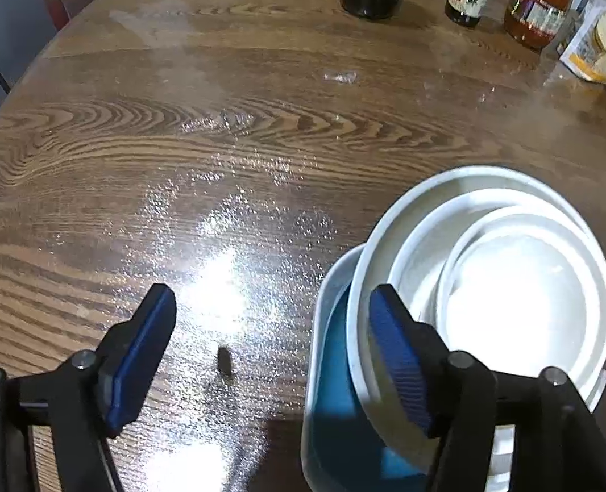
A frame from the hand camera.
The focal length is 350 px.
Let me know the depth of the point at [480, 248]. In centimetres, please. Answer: around 12.7 centimetres
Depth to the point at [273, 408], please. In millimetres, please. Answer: around 172 millimetres
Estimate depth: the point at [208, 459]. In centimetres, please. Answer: around 15.8 centimetres
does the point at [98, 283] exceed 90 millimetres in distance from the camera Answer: yes
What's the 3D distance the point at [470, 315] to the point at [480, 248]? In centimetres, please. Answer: around 2.7 centimetres
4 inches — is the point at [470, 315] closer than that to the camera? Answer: no
